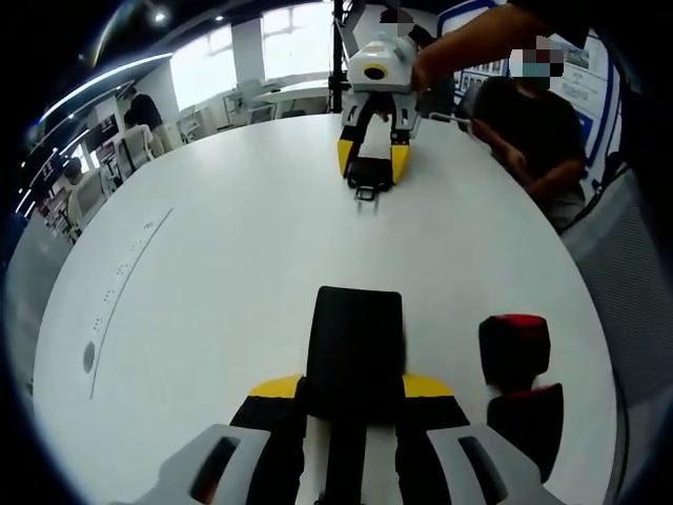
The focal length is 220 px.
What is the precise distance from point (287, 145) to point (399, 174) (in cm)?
24.3

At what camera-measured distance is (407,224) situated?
209mm

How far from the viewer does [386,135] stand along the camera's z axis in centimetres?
38.0

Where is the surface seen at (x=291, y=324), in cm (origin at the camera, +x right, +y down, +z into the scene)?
(-3.8, 3.9, 14.9)

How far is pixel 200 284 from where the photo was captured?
17.2 cm

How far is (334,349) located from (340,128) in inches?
18.17

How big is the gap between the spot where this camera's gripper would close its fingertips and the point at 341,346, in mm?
26

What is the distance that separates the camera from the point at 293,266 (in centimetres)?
18.1

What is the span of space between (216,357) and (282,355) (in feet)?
0.173

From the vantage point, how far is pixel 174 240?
21.3 cm

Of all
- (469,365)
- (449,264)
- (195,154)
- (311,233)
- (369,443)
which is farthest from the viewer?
(195,154)

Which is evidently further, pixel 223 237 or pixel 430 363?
pixel 223 237

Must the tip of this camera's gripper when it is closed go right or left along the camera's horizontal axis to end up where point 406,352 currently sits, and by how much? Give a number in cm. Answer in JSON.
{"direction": "right", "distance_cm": 3.5}

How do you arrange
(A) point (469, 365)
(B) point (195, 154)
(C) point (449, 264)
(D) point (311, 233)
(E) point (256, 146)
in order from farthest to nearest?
(B) point (195, 154) > (E) point (256, 146) > (D) point (311, 233) > (C) point (449, 264) > (A) point (469, 365)

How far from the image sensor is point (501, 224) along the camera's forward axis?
0.691 ft

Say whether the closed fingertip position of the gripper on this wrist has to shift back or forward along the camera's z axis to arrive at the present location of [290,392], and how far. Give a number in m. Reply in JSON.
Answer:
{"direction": "back", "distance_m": 0.031}

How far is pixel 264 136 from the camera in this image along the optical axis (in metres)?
0.422

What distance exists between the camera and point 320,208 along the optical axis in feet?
0.747

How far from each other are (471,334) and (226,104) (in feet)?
15.709

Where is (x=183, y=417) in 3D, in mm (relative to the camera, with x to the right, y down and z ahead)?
(-118, 107, 100)

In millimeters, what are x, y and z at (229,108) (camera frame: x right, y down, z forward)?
(-2225, -3045, 2982)

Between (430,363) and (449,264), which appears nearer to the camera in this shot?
(430,363)

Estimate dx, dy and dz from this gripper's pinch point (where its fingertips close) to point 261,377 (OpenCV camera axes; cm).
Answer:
(-5.9, 1.2, 1.0)

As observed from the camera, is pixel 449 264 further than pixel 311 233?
No

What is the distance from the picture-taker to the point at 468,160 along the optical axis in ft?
1.043

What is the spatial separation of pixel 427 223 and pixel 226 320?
0.202 m

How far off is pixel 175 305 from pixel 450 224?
0.923ft
